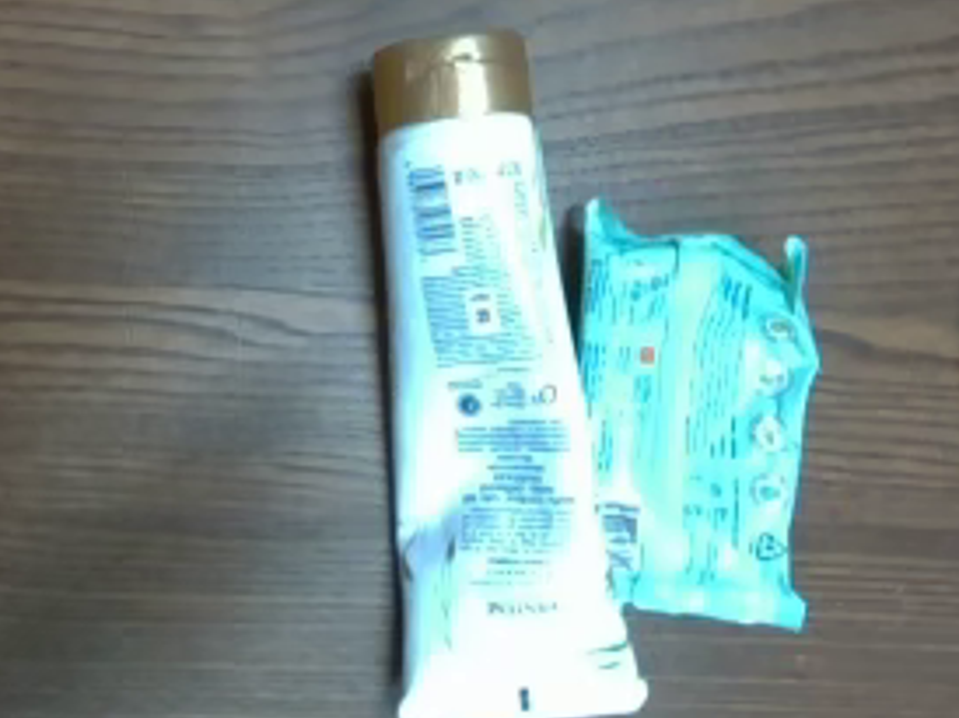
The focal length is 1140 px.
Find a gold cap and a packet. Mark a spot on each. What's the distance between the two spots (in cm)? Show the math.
Gold cap: at (460, 75), depth ≈ 33.1 cm
Packet: at (701, 362), depth ≈ 35.6 cm
Difference in the image plane ≈ 11.5 cm
Depth difference = 35.6 - 33.1 = 2.5 cm
Distance = √(difference in the image plane² + depth difference²) = √(11.5² + 2.5²) = 11.8 cm
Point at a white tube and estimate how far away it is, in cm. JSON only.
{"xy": [512, 632], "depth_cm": 34.0}
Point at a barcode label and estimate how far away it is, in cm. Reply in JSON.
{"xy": [428, 183], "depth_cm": 33.2}
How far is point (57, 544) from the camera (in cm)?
35.6
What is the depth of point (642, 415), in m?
0.35
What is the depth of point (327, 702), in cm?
36.5
